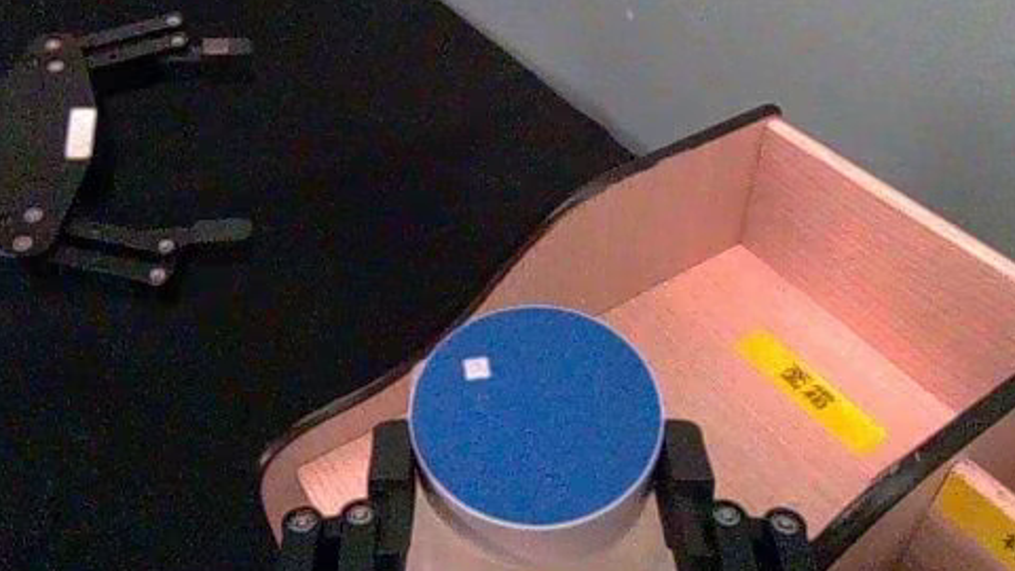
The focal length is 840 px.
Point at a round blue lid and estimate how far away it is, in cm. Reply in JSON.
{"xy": [533, 402], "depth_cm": 15.0}
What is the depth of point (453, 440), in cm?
14.6
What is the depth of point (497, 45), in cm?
59.7
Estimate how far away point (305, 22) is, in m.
0.628
